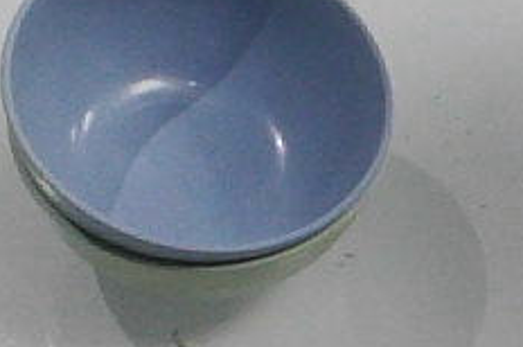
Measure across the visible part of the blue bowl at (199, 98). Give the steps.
Actual size ≈ 13.3 cm
Edges: (5, 99), (388, 99)
Apparent size = 388 - 5 = 383 px
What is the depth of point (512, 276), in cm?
41.4
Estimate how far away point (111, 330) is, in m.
0.404
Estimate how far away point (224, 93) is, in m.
0.436
